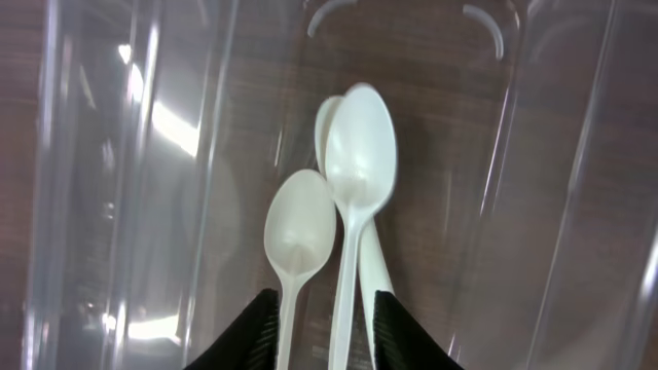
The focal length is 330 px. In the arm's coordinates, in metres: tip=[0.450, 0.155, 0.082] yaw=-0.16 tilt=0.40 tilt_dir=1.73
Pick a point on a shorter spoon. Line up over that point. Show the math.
Shorter spoon: at (299, 226)
Spot straight below the gripper: (346, 245)
Error right in the image ≈ -0.026 m
Error up in the image ≈ 0.008 m
Image right, in the arm's axes = (cos(yaw), sin(yaw)) = (cos(-0.16), sin(-0.16)) = (0.987, -0.159)
Image up, in the arm's axes = (-sin(yaw), cos(yaw)) = (0.159, 0.987)
Move = error right · image right + error up · image up = -0.026 · (0.987, -0.159) + 0.008 · (0.159, 0.987) = (-0.024, 0.012) m
Goal = tip + move = (0.450, 0.155) + (-0.024, 0.012) = (0.426, 0.167) m
Length of the move = √((-0.024)² + 0.012²) = 0.027 m
Lined up before moving (within 0.02 m)? 0.027 ≥ 0.02, so no
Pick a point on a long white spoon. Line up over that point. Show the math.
Long white spoon: at (359, 163)
Spot straight below the gripper: (346, 245)
Error right in the image ≈ 0.007 m
Error up in the image ≈ 0.041 m
Image right, in the arm's axes = (cos(yaw), sin(yaw)) = (cos(-0.16), sin(-0.16)) = (0.987, -0.159)
Image up, in the arm's axes = (-sin(yaw), cos(yaw)) = (0.159, 0.987)
Move = error right · image right + error up · image up = 0.007 · (0.987, -0.159) + 0.041 · (0.159, 0.987) = (0.013, 0.039) m
Goal = tip + move = (0.450, 0.155) + (0.013, 0.039) = (0.463, 0.194) m
Length of the move = √(0.013² + 0.039²) = 0.041 m
Lined up before moving (within 0.02 m)? 0.041 ≥ 0.02, so no
